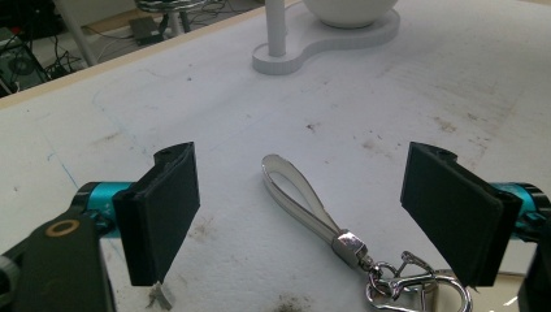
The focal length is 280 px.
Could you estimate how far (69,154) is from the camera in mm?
235

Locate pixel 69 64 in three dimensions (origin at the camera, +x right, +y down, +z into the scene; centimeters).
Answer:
(-120.8, -53.8, 163.8)

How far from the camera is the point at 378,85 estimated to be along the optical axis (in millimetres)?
293

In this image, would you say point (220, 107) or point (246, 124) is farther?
point (220, 107)

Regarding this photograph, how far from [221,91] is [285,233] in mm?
177

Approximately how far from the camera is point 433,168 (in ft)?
0.295

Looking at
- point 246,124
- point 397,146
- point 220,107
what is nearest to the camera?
point 397,146

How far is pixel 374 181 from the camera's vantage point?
0.663ft

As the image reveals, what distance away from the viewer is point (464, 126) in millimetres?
241

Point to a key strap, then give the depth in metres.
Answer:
(306, 200), 0.186 metres

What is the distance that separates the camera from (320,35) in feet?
1.158

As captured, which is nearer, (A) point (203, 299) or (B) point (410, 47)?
(A) point (203, 299)

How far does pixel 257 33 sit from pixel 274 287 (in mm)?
351

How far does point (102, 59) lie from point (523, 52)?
6.854 feet

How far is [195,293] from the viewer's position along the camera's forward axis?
0.152 m

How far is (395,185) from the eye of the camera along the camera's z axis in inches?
7.83

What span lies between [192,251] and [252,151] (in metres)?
0.091

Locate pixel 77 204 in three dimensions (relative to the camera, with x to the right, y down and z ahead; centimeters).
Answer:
(-5.4, 1.3, 7.6)
